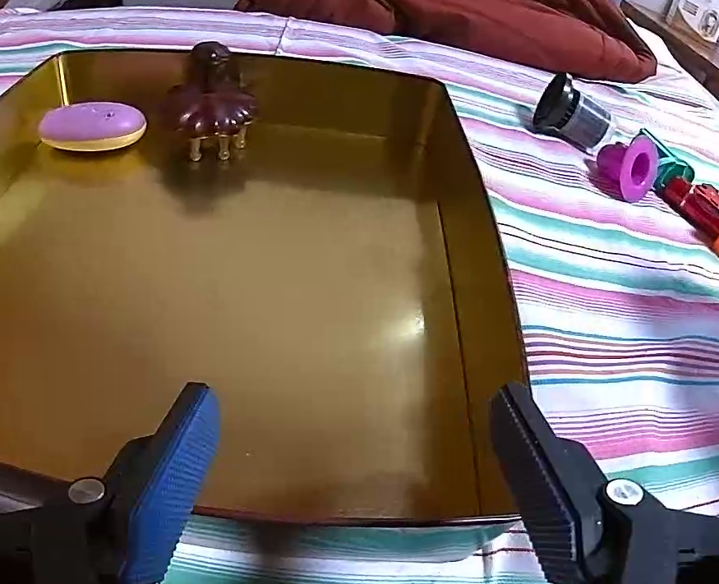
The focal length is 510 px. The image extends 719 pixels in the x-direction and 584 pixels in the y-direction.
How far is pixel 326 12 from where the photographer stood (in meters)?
0.493

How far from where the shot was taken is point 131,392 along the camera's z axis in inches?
7.21

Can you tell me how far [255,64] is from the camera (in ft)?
0.961

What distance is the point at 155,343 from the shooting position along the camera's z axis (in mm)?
200

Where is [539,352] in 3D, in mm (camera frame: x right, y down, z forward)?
(85, 30, 229)

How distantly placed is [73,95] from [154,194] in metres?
0.126

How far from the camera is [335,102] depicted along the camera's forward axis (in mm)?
313

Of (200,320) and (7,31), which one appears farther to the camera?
(7,31)

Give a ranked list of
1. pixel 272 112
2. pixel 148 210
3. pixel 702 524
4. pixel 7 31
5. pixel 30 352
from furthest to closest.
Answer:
1. pixel 7 31
2. pixel 272 112
3. pixel 148 210
4. pixel 30 352
5. pixel 702 524

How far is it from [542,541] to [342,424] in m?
0.120

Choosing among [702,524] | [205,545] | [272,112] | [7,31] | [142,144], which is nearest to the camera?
[702,524]

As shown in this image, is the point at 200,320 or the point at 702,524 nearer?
the point at 702,524

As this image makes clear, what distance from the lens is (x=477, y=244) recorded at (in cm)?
21.9

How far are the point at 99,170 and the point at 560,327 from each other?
27.2 centimetres

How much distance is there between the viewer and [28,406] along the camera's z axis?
167 mm

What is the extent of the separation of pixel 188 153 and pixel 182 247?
3.00 inches

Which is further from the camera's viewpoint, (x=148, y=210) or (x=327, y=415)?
(x=148, y=210)

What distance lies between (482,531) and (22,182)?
0.295m

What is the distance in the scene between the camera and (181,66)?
29.1 cm

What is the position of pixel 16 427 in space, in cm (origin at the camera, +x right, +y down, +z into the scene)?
(-13.4, 5.6, 16.1)

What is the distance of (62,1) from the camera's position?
1.939 feet

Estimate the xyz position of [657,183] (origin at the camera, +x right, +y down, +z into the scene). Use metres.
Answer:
(0.266, -0.092, 0.386)

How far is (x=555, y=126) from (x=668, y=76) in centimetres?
47.2
